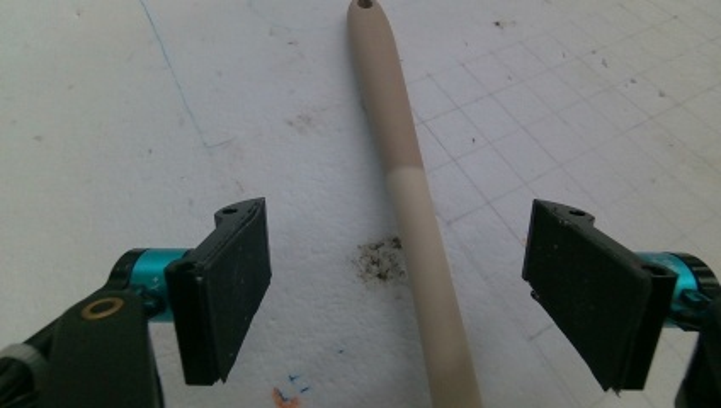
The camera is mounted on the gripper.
camera to the spot at (x=425, y=276) longer than camera to the spot at (x=381, y=138)? -> no
Guess how far the wooden spoon near (x=408, y=196) is from the lens. Answer in m. Roughly is fine. -> 0.14
I need the actual distance from the spot at (x=114, y=223) to the wooden spoon near (x=408, y=196), not the on-screen one. Answer in m. Roughly is fine. -> 0.11
Compute the depth of the spot at (x=257, y=390) in camera coordinates. Answer in m. Roughly is fine. -> 0.11
Which is closer to the camera if you compare the spot at (x=448, y=233) and the spot at (x=567, y=373)? -> spot at (x=567, y=373)
How much distance lies between the spot at (x=381, y=138) and the spot at (x=272, y=376), point to point? Answer in m. Roughly is fine. -> 0.10
Could you work out the distance between the spot at (x=448, y=233) and the spot at (x=567, y=373)? Answer in m. Roughly is fine. -> 0.06
how far the spot at (x=425, y=276) from the spot at (x=257, y=390)
Answer in m. Roughly is fine. -> 0.06
